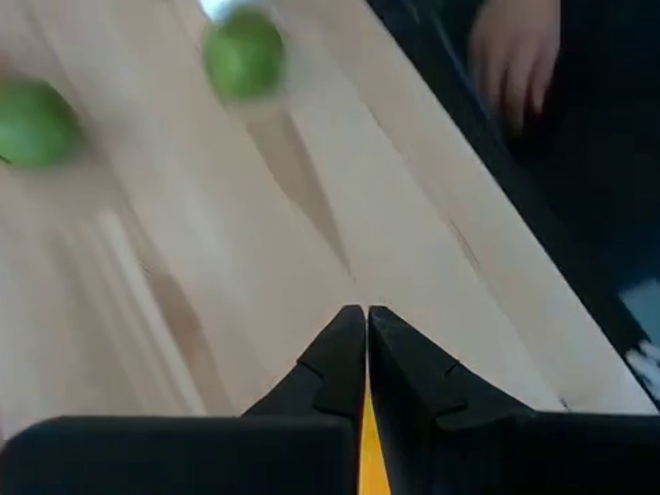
Along the viewing direction, how far away is pixel (77,373)? 8 in
What's the 3D distance pixel (107,356) to pixel (348,371)? 8 in
How far away does pixel (538,371) sit from the point where this was shot? 10 in
